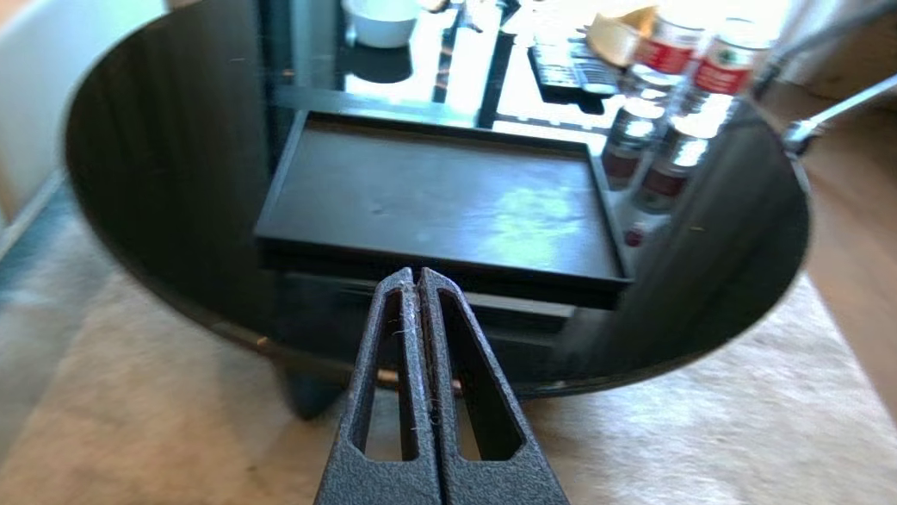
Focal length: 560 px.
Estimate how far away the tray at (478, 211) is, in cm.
58.3
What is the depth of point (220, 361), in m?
0.985
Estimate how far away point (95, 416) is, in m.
0.904
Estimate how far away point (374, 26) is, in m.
0.840
